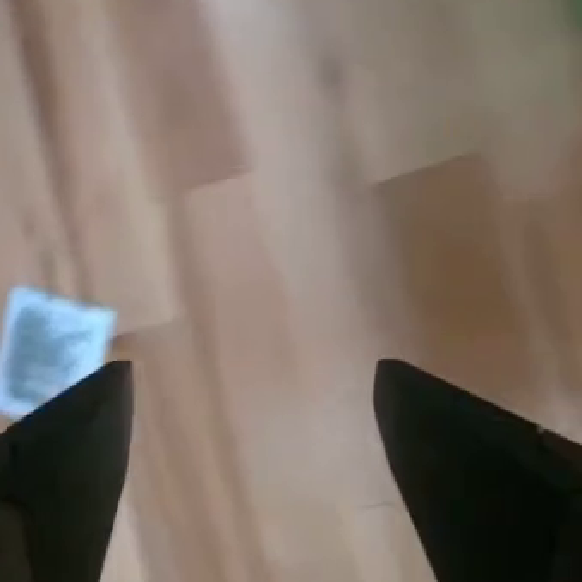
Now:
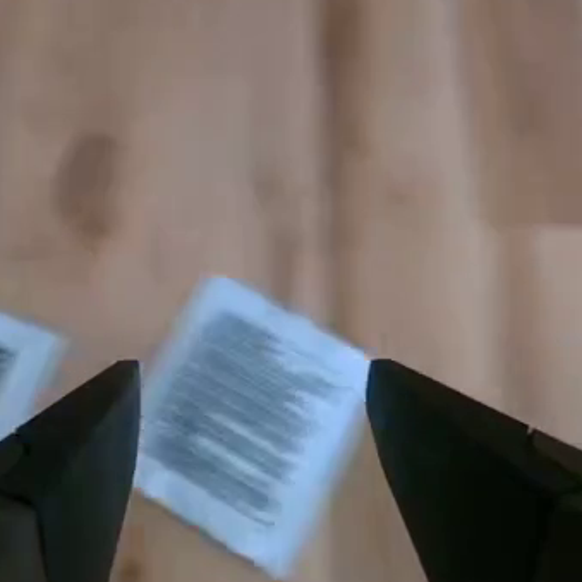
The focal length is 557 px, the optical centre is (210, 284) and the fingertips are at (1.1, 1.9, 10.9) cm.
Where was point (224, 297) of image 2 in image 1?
[22, 299]
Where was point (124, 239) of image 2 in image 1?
out of view
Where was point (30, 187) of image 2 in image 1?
out of view
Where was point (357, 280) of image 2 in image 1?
[90, 265]
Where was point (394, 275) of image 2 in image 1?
[109, 255]
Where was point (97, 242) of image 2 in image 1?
out of view
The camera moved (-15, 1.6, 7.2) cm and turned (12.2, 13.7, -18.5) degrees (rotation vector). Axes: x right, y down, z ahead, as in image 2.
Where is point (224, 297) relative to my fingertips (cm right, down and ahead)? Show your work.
In image 1: (22, 299)
Lens distortion: small
Without the rotation = (22, 299) rotated by (-12.2, -13.7, 18.5) degrees = (-161, 334)
Disparity in x = -161 − 224 = -385 px
Pixels from centre = -161 − 210 = -371 px
Depth = (focal length × move right − pixels from centre × move ahead) ÷ disparity = (557 × (-15) − (-371) × 7.2) ÷ (-385) = (-8355 − (-2671.2)) ÷ (-385) = -5683.8 ÷ (-385) = 14.8 cm
Right of the camera = (x − centre x) × depth ÷ focal length = (224 − 210) × 14.8 ÷ 557 = 0.4 cm
Down from the camera = (y − centre y) × depth ÷ focal length = (297 − 284) × 14.8 ÷ 557 = 0.3 cm
From the fingertips = (right, down, depth) − fingertips = (0.4, 0.3, 14.8) − (1.1, 1.9, 10.9) = (-0.7, -1.6, 3.9) cm
Would closing now pinch that exact spot? no
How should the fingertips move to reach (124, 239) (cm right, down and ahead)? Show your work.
In image 1: out of view, so can't triangulate
Depth by eye ≈ 15.1 cm
Right of the camera = (x − centre x) × depth ÷ focal length = (124 − 210) × 15.1 ÷ 557 = -2.3 cm
Down from the camera = (y − centre y) × depth ÷ focal length = (239 − 284) × 15.1 ÷ 557 = -1.2 cm
From the fingertips = (right, down, depth) − fingertips = (-2.3, -1.2, 15.1) − (1.1, 1.9, 10.9) = (-3.4, -3.1, 4.2) cm
Would closing now pinch that exact spot? no
